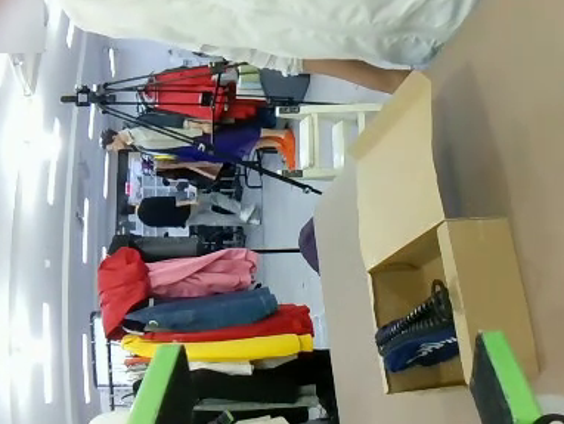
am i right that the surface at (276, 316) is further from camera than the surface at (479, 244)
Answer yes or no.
Yes.
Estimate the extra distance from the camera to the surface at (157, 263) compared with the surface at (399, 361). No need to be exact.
Approximately 1.6 m.
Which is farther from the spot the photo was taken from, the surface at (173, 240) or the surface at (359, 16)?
The surface at (173, 240).
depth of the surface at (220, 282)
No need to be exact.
Approximately 2.3 m.
